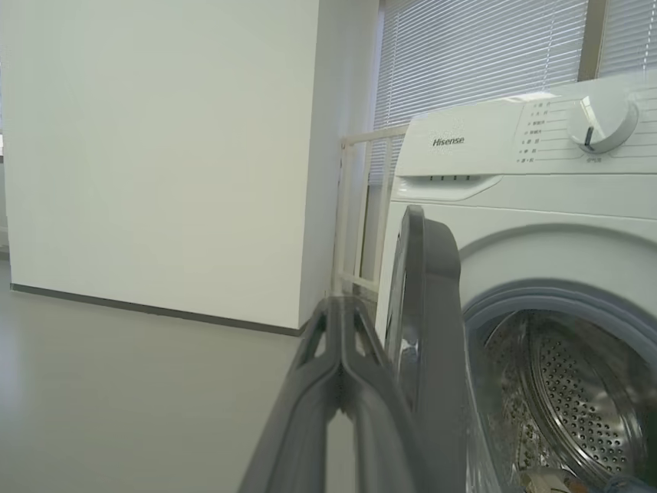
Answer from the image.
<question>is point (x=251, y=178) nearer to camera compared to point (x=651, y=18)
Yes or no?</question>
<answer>No.</answer>
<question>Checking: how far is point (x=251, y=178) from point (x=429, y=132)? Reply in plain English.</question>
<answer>Point (x=251, y=178) and point (x=429, y=132) are 52.9 inches apart.</answer>
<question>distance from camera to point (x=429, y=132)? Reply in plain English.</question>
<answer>From where the picture was taken, point (x=429, y=132) is about 19.9 inches away.</answer>
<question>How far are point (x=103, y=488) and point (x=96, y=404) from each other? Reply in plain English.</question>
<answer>The distance separating point (x=103, y=488) and point (x=96, y=404) is roughly 14.0 inches.</answer>
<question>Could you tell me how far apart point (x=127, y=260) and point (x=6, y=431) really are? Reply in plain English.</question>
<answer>Going straight from point (x=127, y=260) to point (x=6, y=431) covers 43.2 inches.</answer>
